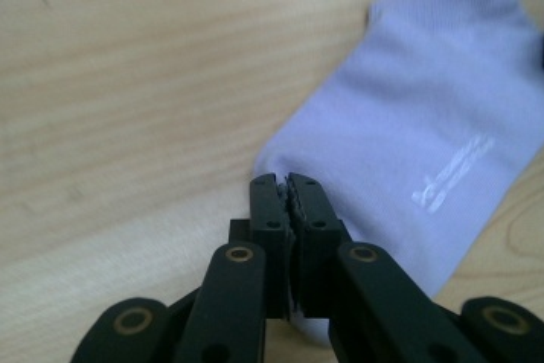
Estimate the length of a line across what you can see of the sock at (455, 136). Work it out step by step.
Actual size ~ 7.5 cm
Edge pixels: (346, 59), (514, 178)
Size in pixels = sqrt((514 - 346)**2 + (178 - 59)**2) = 206 px
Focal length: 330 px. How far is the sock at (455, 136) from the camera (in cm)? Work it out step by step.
Distance = focal length * actual size / size in pixels = 330 * 7.5 / 206 = 12.0 cm
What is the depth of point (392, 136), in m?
0.116
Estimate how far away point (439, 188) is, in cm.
10.7
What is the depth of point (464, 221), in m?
0.104
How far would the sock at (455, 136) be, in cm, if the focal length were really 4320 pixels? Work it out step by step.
Distance = focal length * actual size / size in pixels = 4320 * 7.5 / 206 = 157.3 cm
